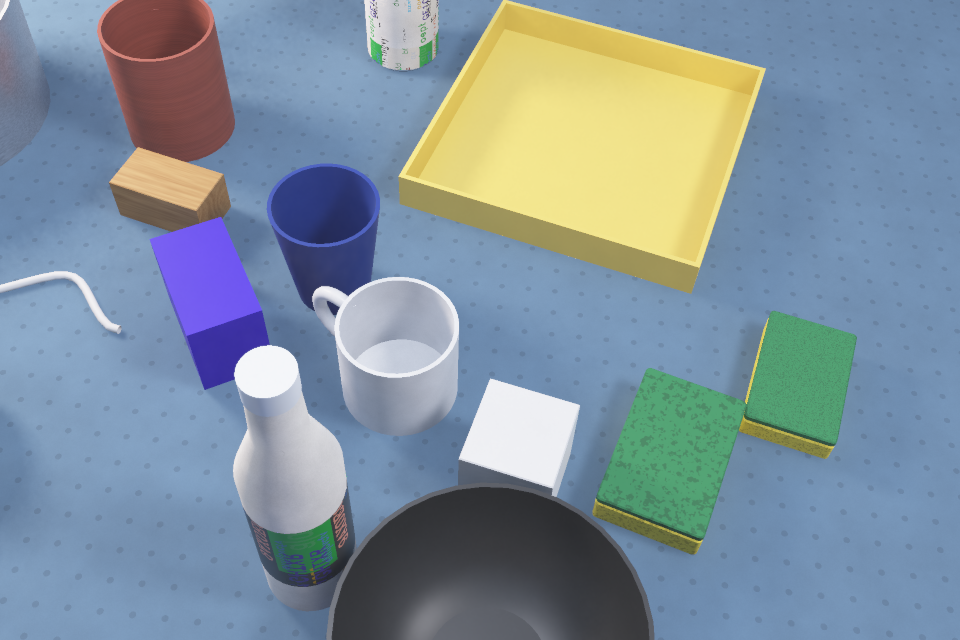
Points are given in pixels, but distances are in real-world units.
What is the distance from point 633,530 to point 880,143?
17.91 inches

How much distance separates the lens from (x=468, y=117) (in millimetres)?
944

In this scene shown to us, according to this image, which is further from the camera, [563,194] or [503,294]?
[563,194]

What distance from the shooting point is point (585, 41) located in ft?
3.26

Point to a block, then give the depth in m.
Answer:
(168, 191), 0.832 m

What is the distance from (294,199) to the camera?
2.576 ft

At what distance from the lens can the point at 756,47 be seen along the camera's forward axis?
40.07 inches

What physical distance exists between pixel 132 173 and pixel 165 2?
0.495 ft

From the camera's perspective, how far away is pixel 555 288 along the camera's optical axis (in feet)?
2.75

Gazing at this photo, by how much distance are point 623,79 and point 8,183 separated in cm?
54.4

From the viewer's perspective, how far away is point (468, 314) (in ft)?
2.69

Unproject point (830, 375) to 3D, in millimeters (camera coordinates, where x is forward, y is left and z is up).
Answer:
(766, -253, -40)

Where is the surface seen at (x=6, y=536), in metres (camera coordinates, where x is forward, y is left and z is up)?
(0.700, 0.312, -0.142)

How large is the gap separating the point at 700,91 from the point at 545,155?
0.17 m

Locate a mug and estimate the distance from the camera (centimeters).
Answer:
[394,344], 79.5 centimeters

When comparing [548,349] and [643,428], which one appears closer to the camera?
[643,428]

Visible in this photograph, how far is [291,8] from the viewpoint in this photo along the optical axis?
1.03 metres

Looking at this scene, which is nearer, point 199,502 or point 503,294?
point 199,502

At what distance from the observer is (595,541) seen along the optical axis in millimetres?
648
